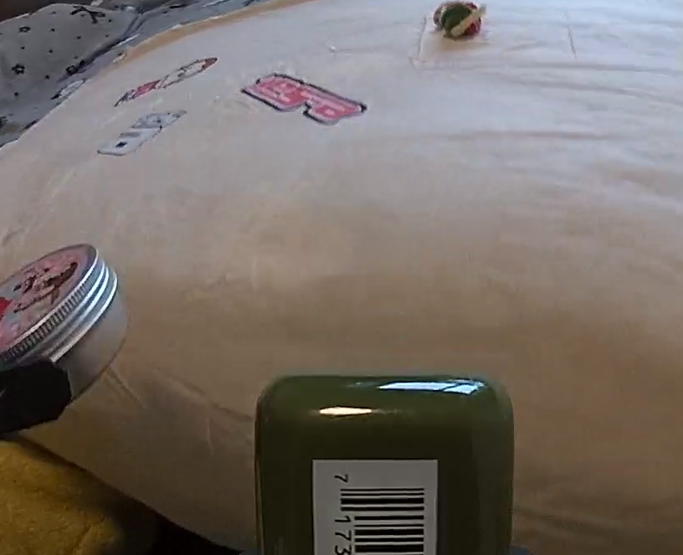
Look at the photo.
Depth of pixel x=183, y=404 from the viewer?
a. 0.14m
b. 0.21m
b.

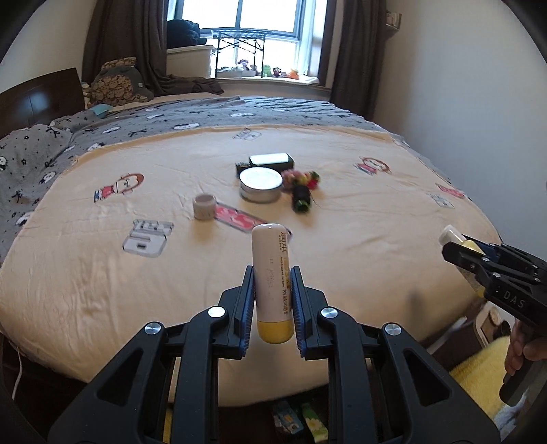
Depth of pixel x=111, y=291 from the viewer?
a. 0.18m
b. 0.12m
a.

